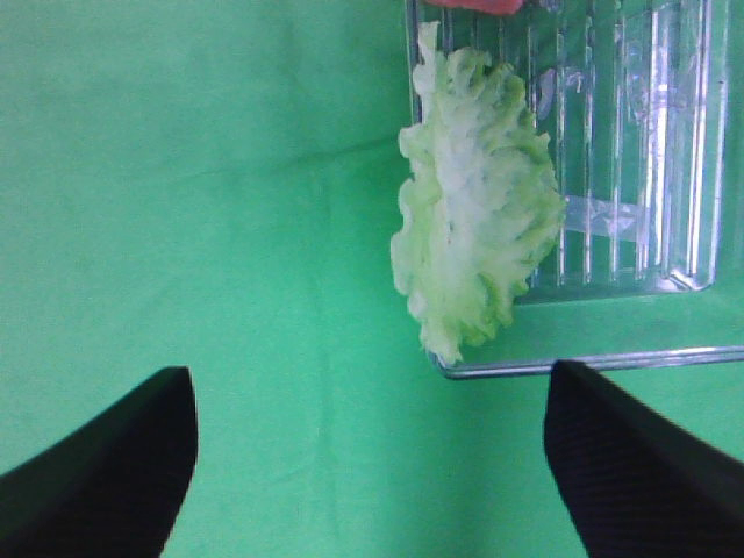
lateral correction for the lettuce ... Right.
the lettuce approach-axis distance ahead of gripper ... 11 centimetres.
